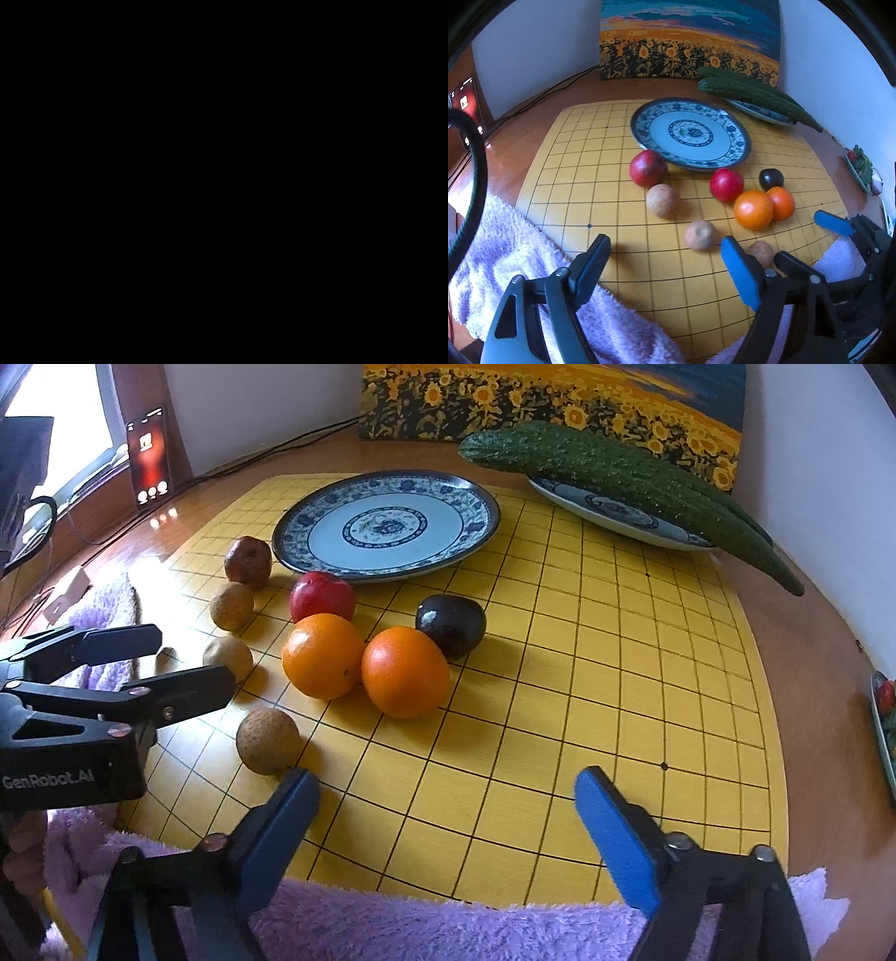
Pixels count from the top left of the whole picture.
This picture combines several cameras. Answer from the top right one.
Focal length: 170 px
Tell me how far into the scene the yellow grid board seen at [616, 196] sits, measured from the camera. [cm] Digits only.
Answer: 14.6
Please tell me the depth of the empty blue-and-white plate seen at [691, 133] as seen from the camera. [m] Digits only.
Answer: 0.201
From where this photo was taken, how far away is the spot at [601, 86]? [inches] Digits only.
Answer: 11.6
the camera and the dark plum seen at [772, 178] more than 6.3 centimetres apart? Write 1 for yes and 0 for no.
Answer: 1
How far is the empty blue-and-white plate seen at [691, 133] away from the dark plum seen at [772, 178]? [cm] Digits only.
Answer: 10.8
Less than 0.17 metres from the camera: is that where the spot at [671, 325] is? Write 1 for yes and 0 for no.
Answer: 1
